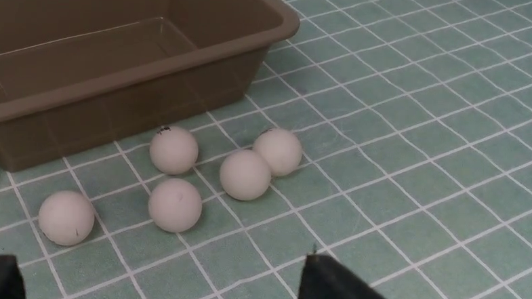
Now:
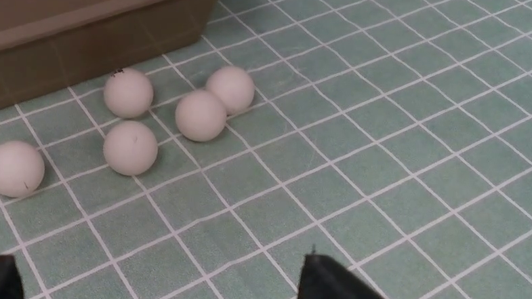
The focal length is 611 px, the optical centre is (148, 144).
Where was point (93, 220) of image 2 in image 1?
[137, 276]
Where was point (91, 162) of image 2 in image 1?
[135, 217]
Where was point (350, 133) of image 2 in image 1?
[396, 198]
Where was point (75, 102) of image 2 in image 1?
[121, 156]
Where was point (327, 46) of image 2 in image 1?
[372, 109]
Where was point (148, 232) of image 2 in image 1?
[191, 290]
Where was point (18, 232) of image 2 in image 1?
[63, 285]
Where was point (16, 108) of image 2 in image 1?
[64, 161]
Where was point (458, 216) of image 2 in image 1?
[508, 289]
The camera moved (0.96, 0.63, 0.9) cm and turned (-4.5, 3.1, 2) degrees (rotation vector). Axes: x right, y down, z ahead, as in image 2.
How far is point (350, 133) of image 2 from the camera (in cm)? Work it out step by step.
Match in image 1: (396, 198)
Lens distortion: small
Corrected for the turn = (396, 198) rotated by (4.5, -3.1, -2) degrees = (358, 141)
Parallax in x = 358 - 350 = 8 px, too small to triangulate
Estimated depth: about 50.9 cm
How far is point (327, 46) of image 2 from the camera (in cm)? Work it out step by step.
Match in image 1: (372, 109)
Lens distortion: small
Corrected for the turn = (372, 109) rotated by (4.5, -3.1, -2) degrees = (335, 54)
Parallax in x = 335 - 327 = 8 px, too small to triangulate
Estimated depth: about 59.6 cm
